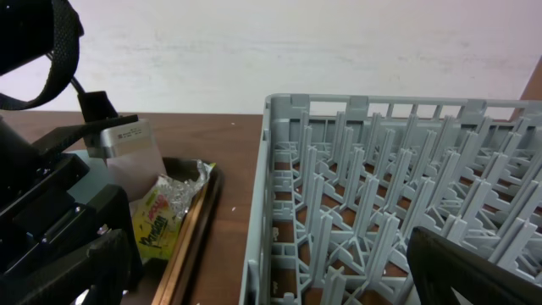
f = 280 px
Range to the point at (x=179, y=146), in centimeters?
Roughly 49.1 centimeters.

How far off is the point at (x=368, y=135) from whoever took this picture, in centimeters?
Maybe 42.2 centimeters.

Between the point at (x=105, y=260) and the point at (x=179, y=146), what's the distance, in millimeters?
About 425 millimeters apart.

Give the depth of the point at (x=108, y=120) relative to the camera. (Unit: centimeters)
Close to 20.6 centimeters.

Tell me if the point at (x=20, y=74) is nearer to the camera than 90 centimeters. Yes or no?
yes

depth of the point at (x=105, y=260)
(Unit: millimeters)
83 millimeters from the camera.

